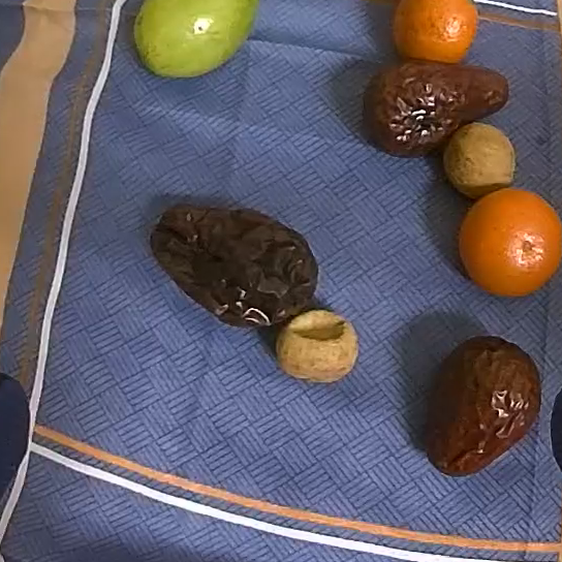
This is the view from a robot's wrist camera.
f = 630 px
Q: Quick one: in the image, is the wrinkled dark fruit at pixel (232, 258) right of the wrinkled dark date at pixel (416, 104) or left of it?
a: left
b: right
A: a
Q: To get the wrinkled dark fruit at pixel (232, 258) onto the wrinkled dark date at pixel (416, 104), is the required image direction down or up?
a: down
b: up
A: b
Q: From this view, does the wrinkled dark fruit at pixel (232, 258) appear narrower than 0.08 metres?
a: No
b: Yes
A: b
